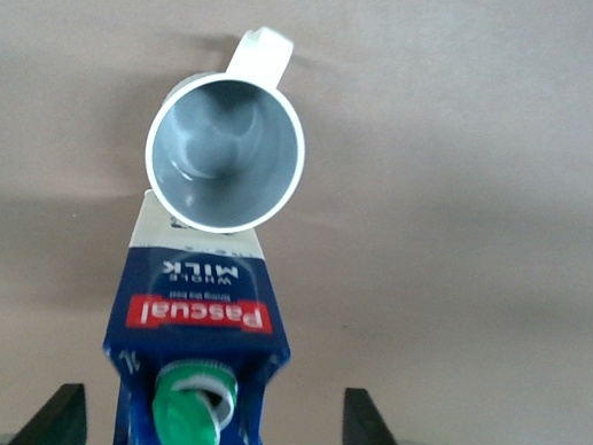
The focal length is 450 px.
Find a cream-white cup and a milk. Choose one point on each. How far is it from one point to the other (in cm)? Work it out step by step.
Cream-white cup: pixel (225, 150), depth: about 31.8 cm
Milk: pixel (193, 367), depth: about 15.4 cm
Gap in the image plane: about 11.0 cm
Depth gap = 31.8 - 15.4 = 16.4 cm
Total distance = sqrt(gap in the image plane^2 + depth gap^2) = sqrt(11.0^2 + 16.4^2) = 19.7 cm
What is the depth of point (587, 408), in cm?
49.1
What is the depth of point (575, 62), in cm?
33.4
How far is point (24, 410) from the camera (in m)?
0.392
